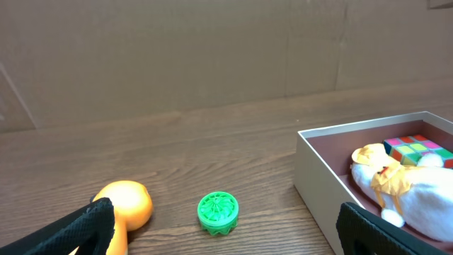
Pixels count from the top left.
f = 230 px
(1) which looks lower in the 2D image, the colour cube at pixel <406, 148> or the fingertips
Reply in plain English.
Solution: In the 2D image, the fingertips appear lower than the colour cube at pixel <406, 148>.
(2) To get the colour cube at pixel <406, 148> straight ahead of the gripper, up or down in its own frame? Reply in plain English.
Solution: You'd move down.
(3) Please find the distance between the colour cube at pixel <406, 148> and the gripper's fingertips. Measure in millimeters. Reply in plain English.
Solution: Estimated at 315 mm.
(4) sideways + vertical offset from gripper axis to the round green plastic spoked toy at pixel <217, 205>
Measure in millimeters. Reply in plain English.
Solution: Shift 11 mm left and 141 mm down.
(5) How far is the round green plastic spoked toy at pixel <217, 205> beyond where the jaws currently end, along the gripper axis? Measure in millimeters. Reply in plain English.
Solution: Approximately 145 mm.
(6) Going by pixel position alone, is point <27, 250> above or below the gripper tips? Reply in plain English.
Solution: Point <27, 250> appears below the gripper tips in the photo.
